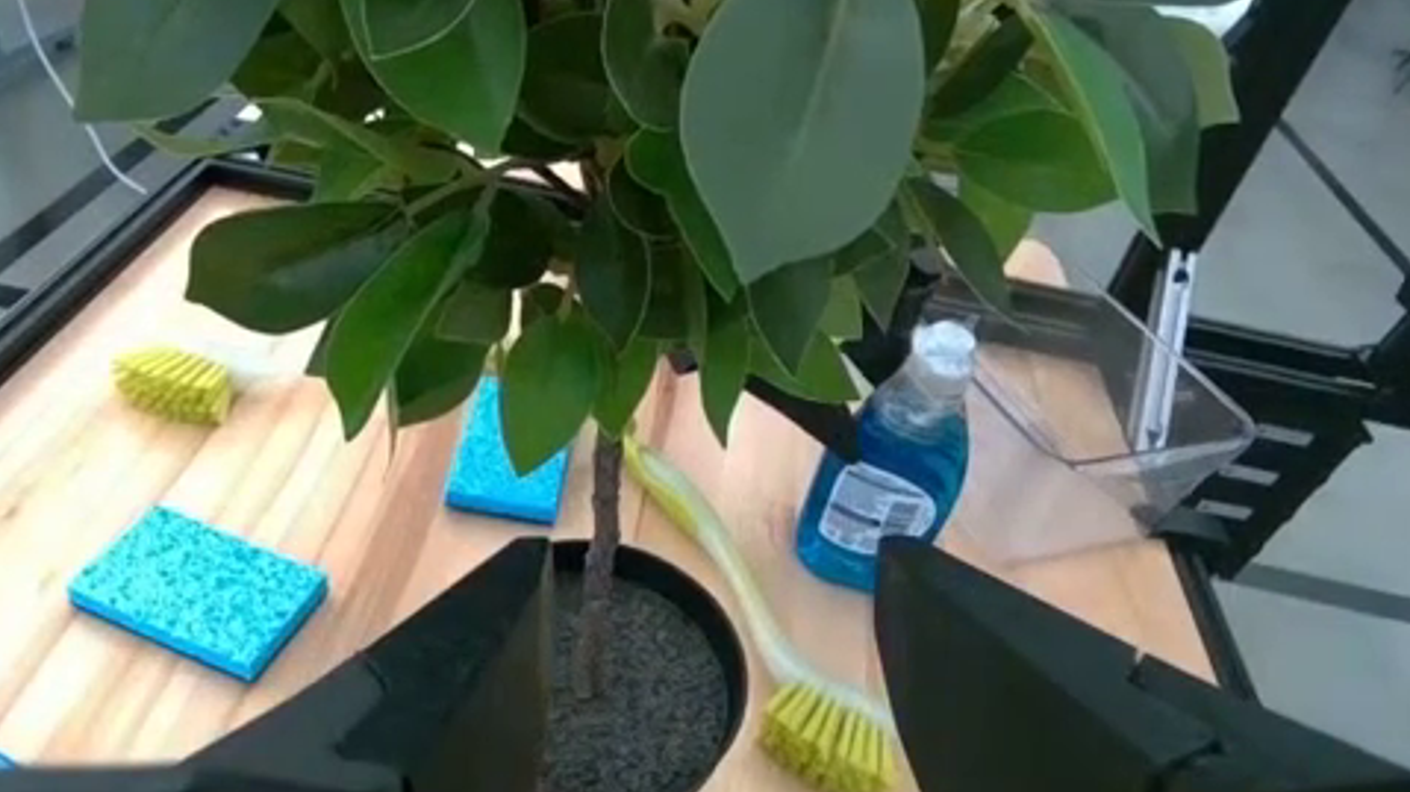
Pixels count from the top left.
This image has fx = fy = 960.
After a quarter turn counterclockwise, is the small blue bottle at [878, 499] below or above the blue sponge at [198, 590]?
above

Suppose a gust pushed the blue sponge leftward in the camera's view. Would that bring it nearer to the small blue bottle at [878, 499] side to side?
no

